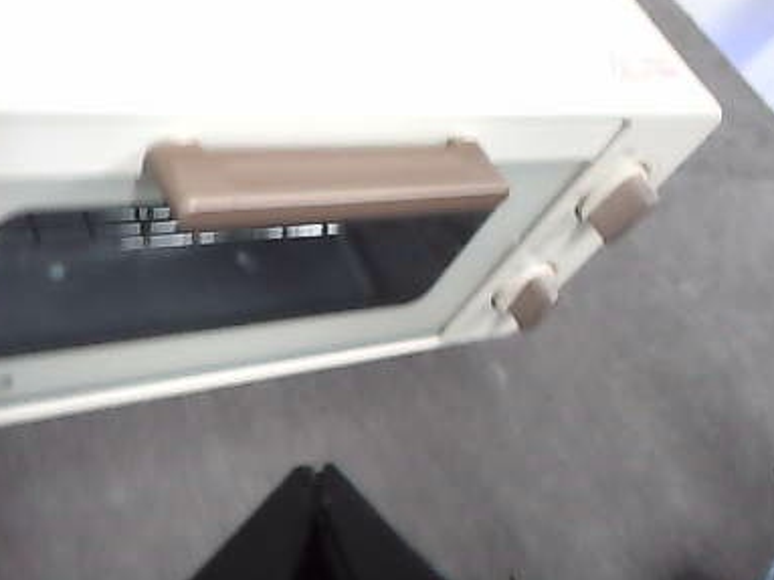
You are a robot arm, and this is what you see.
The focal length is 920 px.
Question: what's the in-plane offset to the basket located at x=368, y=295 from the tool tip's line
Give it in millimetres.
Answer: no basket in this image

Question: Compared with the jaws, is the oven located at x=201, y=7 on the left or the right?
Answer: left

